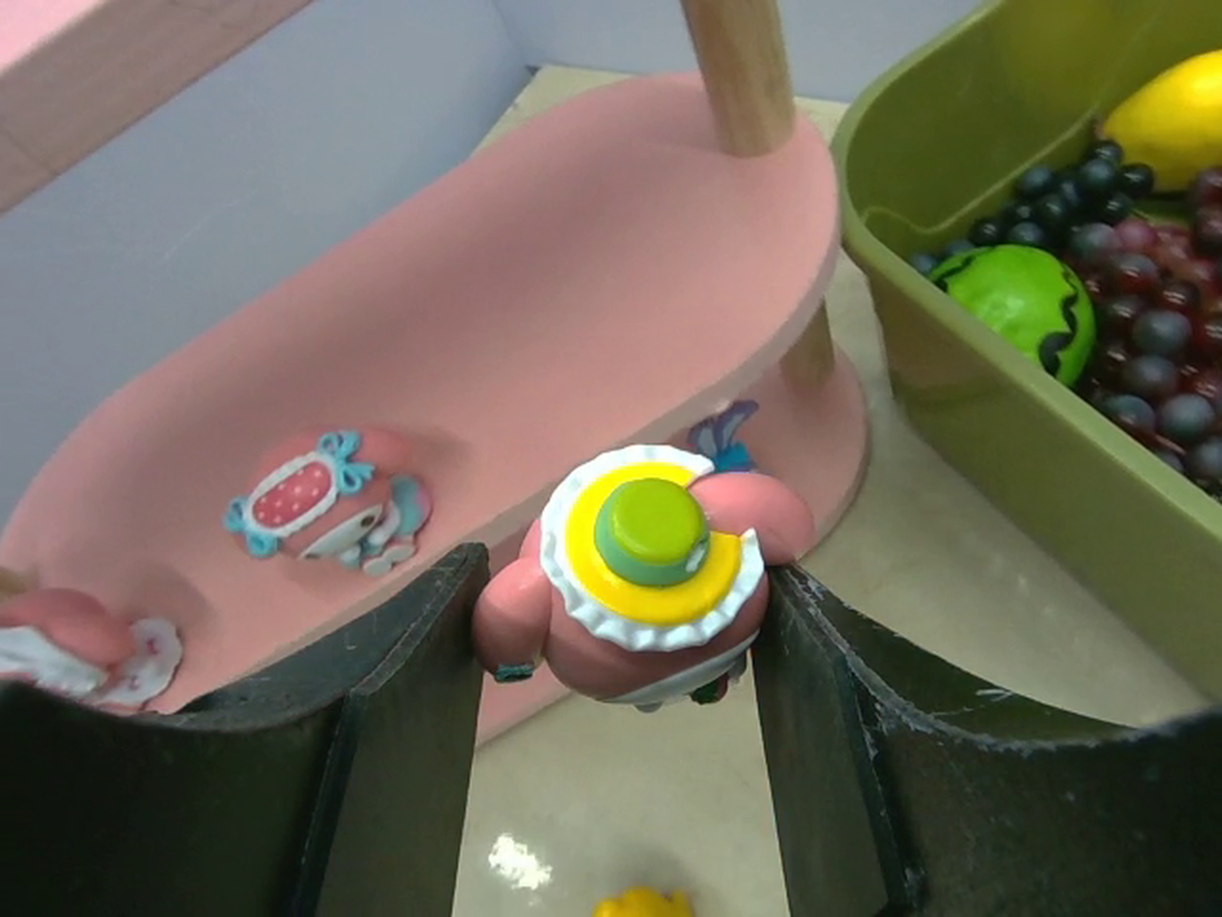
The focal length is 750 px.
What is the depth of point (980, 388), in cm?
28.1
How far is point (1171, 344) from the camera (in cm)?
30.5
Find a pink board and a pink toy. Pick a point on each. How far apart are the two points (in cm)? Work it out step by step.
Pink board: at (604, 276), depth ≈ 28.0 cm
Pink toy: at (634, 587), depth ≈ 10.8 cm
Gap in the image plane ≈ 8.9 cm
Depth gap = 28.0 − 10.8 = 17.2 cm
Total distance = √(gap in the image plane² + depth gap²) = √(8.9² + 17.2²) = 19.4 cm
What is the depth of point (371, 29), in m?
0.598
